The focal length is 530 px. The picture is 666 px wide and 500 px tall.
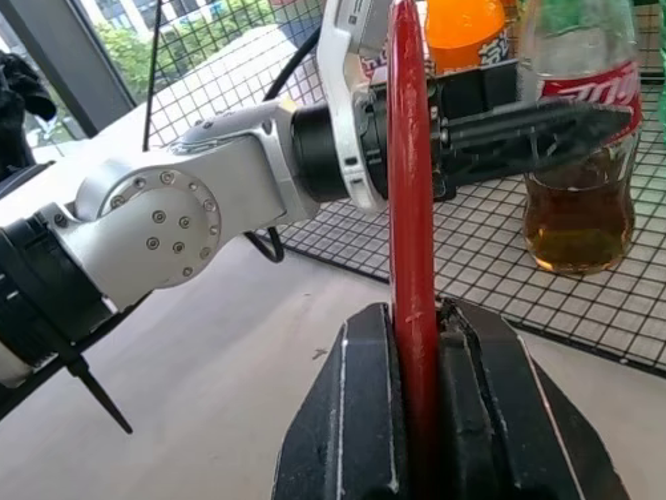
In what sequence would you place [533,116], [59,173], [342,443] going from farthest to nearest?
[59,173] > [533,116] > [342,443]

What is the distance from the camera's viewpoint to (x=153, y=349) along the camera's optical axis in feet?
1.12

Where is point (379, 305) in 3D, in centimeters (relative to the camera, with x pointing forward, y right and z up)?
(8.9, 0.8, -1.0)

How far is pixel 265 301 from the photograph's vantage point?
34.0cm

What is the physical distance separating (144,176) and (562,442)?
20.0 centimetres

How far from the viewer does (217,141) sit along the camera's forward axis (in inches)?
9.45

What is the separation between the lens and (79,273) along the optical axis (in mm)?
220

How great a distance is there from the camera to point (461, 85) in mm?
246

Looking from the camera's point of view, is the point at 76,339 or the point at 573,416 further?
the point at 76,339

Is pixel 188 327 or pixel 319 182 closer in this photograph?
pixel 319 182

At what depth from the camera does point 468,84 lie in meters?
0.25

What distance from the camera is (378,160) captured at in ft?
0.75

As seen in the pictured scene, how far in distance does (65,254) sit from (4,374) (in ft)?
0.18

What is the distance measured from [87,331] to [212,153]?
0.10 metres

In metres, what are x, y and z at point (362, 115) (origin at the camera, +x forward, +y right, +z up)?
(0.224, 0.013, 0.057)

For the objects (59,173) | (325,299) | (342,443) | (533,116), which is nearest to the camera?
(342,443)

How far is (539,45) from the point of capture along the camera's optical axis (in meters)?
0.22

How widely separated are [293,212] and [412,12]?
0.544 ft

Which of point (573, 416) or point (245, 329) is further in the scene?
point (245, 329)

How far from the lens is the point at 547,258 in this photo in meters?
0.28

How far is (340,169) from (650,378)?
0.522 ft

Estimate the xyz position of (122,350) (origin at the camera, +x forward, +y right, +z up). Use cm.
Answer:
(35.1, -13.8, -6.7)
